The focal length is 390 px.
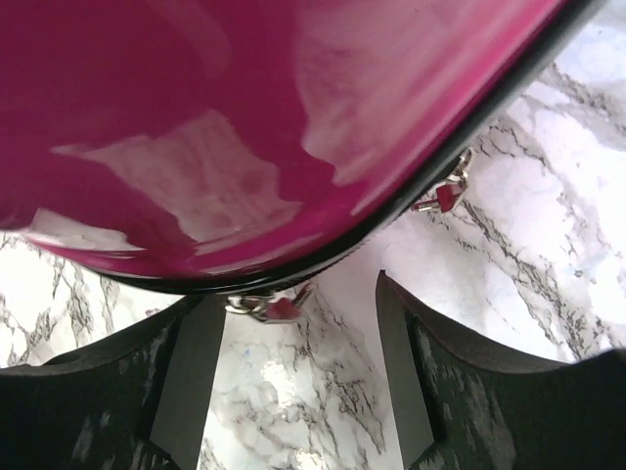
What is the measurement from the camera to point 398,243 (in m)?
0.218

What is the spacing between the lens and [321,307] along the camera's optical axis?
219 mm

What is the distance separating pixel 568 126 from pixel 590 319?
0.107 meters

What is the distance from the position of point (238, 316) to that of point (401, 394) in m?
0.137

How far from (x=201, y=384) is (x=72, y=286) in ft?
0.574

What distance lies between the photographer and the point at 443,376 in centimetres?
7.2

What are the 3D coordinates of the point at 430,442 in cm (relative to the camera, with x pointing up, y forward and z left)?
(-4.3, 8.0, -2.4)

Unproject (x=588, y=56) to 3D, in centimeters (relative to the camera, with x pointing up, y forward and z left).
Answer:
(10.4, 21.9, -15.7)

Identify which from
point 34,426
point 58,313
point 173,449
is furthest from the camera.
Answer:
point 58,313

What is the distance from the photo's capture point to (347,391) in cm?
21.0

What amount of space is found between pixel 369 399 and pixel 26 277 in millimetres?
231

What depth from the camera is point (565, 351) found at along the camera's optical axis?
198 millimetres

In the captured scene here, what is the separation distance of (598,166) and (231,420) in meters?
0.249

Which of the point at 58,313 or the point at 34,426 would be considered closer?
the point at 34,426

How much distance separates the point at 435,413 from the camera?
76mm

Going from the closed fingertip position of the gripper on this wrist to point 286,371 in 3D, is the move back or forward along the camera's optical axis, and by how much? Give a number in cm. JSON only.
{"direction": "forward", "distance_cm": 6.7}

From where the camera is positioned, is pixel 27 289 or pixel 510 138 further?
pixel 27 289

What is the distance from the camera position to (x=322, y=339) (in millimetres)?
216

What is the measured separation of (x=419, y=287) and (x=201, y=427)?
139 millimetres

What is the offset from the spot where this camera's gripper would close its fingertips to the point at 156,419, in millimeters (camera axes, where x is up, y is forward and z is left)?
(-21, -64, 29)

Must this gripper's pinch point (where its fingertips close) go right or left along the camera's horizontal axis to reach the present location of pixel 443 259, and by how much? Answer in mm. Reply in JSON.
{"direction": "right", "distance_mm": 77}

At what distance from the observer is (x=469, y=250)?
0.697 feet

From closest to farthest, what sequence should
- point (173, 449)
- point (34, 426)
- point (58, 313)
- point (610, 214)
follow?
point (34, 426) → point (173, 449) → point (610, 214) → point (58, 313)

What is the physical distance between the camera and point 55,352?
238 mm

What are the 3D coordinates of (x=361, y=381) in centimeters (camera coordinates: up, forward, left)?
(-7.9, 21.0, -2.5)

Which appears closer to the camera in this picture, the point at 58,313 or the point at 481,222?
the point at 481,222

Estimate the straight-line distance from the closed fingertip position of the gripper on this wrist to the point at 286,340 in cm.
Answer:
8.1
